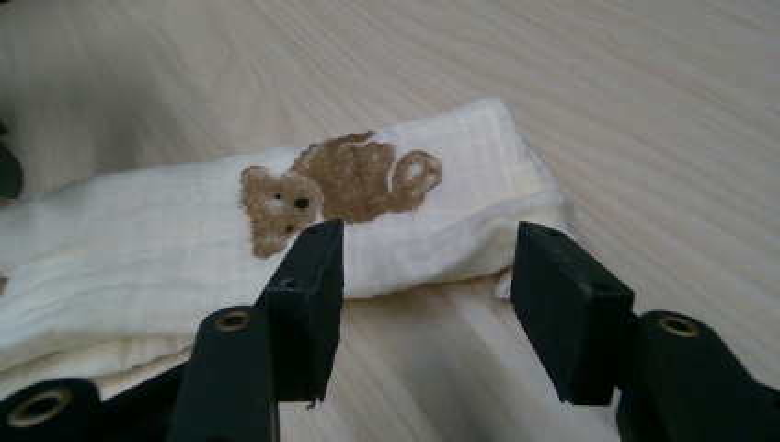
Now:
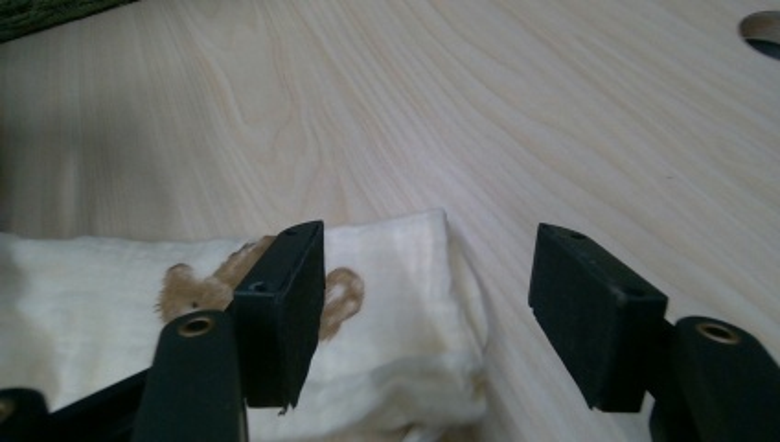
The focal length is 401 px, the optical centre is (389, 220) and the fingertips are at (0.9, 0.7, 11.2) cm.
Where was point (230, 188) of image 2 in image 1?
[178, 122]
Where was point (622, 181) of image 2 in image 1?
[534, 74]
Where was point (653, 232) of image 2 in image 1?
[565, 107]
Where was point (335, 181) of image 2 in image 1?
[279, 104]
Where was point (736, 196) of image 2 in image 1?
[628, 73]
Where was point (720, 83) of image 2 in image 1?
out of view
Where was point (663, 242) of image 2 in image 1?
[573, 113]
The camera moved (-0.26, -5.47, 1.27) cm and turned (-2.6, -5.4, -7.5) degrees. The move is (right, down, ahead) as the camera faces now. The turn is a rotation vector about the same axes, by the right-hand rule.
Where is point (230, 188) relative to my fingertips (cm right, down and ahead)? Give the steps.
Same point in image 1: (178, 122)
Lens distortion: small
Without the rotation = (178, 122) rotated by (2.6, 5.4, 7.5) degrees = (237, 83)
Parallax in y = 83 - 188 = -105 px
Pixels from centre = 83 - 220 = -137 px
Depth = (focal length × move down - pixels from centre × move ahead) / parallax = (401 × (-5.47) - (-137) × 1.27) / (-105) = (-2193.47 - (-173.99)) / (-105) = -2019.48 / (-105) = 19.2 cm
Right of the camera = (x - centre x) × depth / focal length = (230 - 389) × 19.2 / 401 = -7.6 cm
Down from the camera = (y - centre y) × depth / focal length = (188 - 220) × 19.2 / 401 = -1.5 cm
From the fingertips = (right, down, depth) - fingertips = (-7.6, -1.5, 19.2) - (0.9, 0.7, 11.2) = (-8.5, -2.2, 8.0) cm
Would the fingertips close on that exact spot? no
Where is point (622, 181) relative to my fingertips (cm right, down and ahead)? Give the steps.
Same point in image 1: (534, 74)
Lens distortion: small
Without the rotation = (534, 74) rotated by (2.6, 5.4, 7.5) degrees = (602, 70)
Parallax in y = 70 - 181 = -111 px
Pixels from centre = 70 - 220 = -150 px
Depth = (focal length × move down - pixels from centre × move ahead) / parallax = (401 × (-5.47) - (-150) × 1.27) / (-111) = (-2193.47 - (-190.5)) / (-111) = -2002.97 / (-111) = 18.0 cm
Right of the camera = (x - centre x) × depth / focal length = (622 - 389) × 18.0 / 401 = 10.5 cm
Down from the camera = (y - centre y) × depth / focal length = (181 - 220) × 18.0 / 401 = -1.8 cm
From the fingertips = (right, down, depth) - fingertips = (10.5, -1.8, 18.0) - (0.9, 0.7, 11.2) = (9.6, -2.5, 6.8) cm
Would the fingertips close on that exact spot? no
